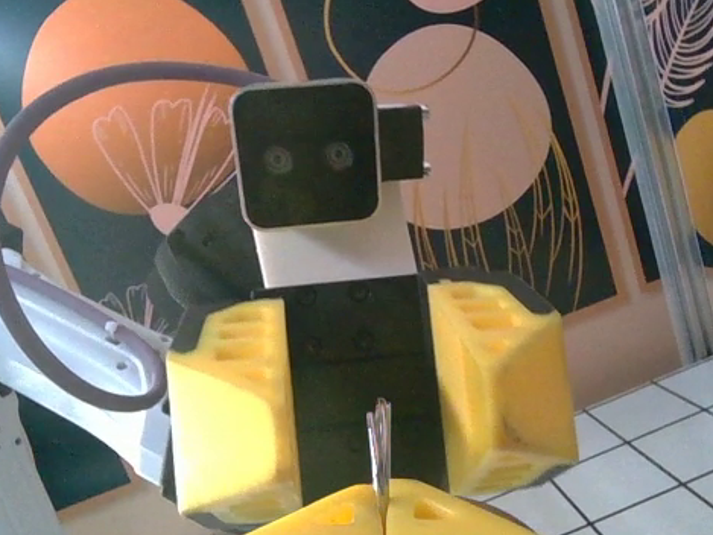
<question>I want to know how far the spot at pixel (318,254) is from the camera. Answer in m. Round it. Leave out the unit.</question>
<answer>0.19</answer>
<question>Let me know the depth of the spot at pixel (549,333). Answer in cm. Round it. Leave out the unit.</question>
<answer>13</answer>
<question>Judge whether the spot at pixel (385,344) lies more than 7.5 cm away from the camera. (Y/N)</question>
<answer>Y</answer>
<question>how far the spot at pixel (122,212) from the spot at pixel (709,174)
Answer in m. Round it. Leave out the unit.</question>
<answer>0.72</answer>
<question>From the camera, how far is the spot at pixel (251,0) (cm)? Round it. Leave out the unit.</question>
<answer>72</answer>
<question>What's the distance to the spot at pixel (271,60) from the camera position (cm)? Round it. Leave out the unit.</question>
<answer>73</answer>
